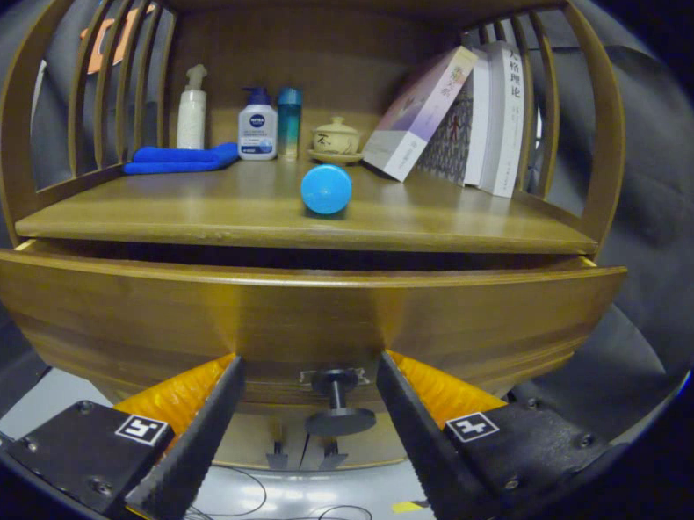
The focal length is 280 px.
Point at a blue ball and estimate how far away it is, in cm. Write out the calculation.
Position in the image: (326, 189)
Edge pixels: (300, 190), (351, 190)
Span in the image = 351 - 300 = 51 px
Real span ≈ 3.0 cm
Depth = focal length * real span / span in the image = 280 * 3.0 / 51 = 16.5 cm
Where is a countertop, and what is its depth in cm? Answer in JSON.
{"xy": [233, 220], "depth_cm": 15.5}
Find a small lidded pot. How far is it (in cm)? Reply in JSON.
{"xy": [336, 140], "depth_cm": 37.2}
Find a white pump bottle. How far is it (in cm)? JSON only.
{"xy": [191, 109], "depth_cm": 36.0}
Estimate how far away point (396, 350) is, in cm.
13.8
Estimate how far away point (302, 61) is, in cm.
37.3
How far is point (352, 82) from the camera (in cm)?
39.4
